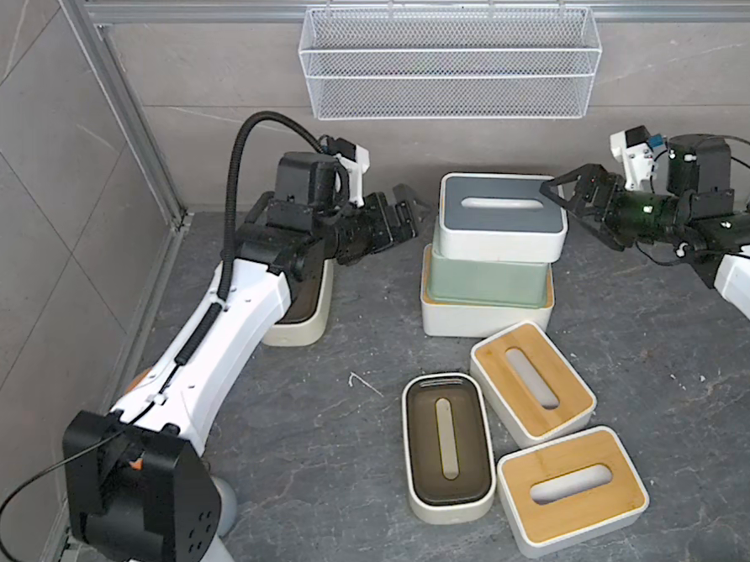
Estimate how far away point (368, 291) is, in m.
1.104
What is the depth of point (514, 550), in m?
0.823
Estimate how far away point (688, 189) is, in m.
0.668
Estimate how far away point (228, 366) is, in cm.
50.8
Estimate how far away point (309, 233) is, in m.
0.634
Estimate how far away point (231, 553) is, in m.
0.825
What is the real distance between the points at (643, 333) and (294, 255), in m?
0.681
